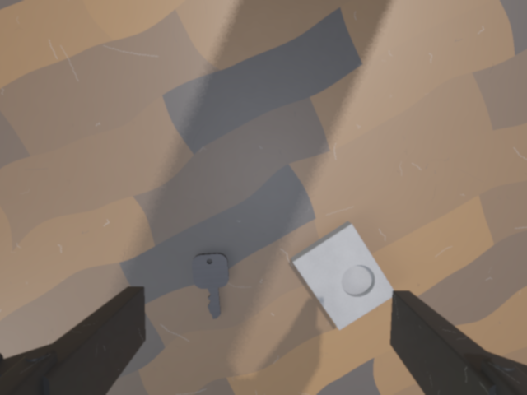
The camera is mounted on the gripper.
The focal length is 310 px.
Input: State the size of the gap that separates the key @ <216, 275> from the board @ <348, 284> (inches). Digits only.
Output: 1.7
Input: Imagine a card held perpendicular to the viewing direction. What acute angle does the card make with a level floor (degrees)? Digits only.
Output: 10
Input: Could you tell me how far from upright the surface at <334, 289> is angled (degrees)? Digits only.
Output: 90
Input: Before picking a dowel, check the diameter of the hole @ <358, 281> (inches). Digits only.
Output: 0.9
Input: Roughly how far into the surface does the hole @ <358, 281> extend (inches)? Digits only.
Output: 0.2
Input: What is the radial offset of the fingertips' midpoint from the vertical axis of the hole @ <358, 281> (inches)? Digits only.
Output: 2.8
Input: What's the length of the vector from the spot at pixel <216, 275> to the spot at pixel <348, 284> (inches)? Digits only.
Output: 3.6
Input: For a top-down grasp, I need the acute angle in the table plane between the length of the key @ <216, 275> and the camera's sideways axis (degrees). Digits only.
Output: 87
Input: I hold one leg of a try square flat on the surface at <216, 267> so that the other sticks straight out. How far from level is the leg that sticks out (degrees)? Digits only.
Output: 89
